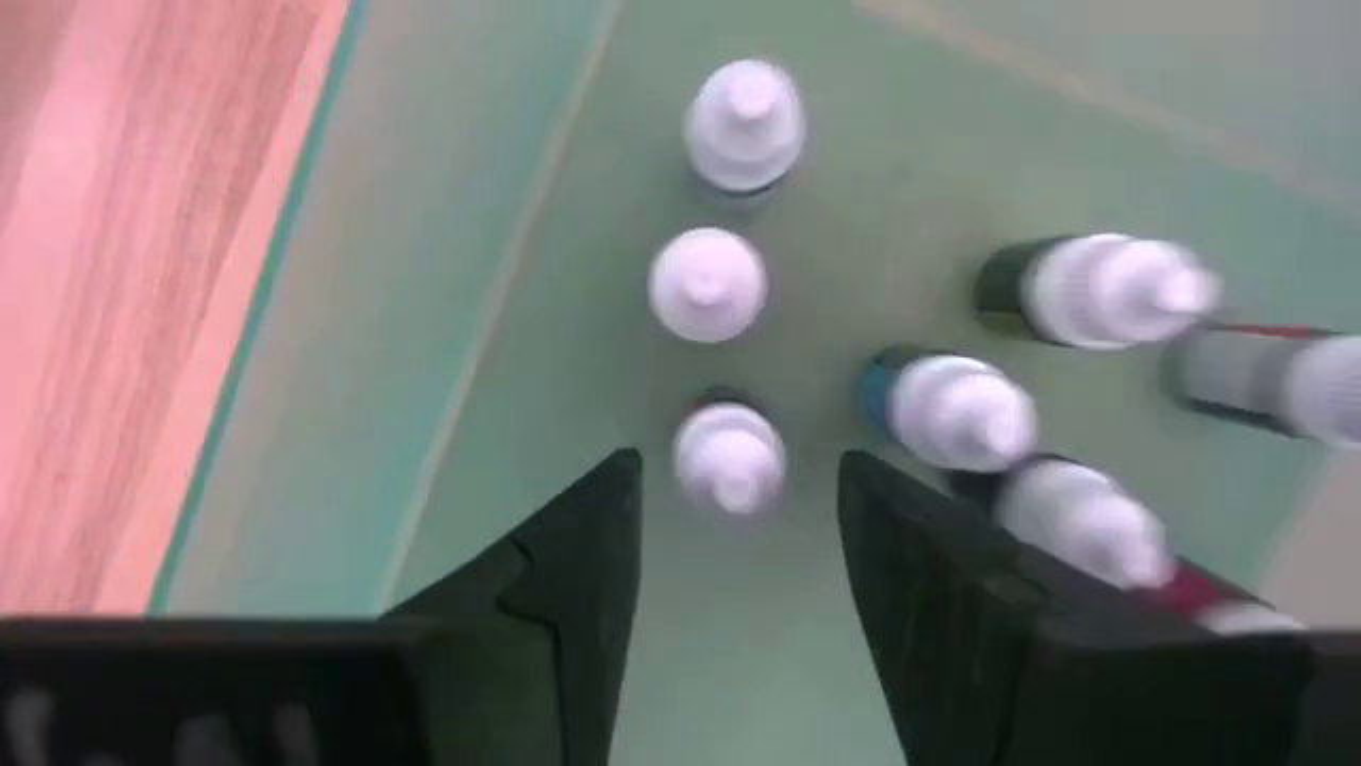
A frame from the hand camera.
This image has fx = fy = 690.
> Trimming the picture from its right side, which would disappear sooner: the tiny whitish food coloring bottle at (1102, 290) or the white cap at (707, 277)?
The tiny whitish food coloring bottle
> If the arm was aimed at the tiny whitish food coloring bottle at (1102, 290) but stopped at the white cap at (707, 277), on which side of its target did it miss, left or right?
Left
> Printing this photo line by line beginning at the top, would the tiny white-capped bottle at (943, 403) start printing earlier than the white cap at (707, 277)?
No
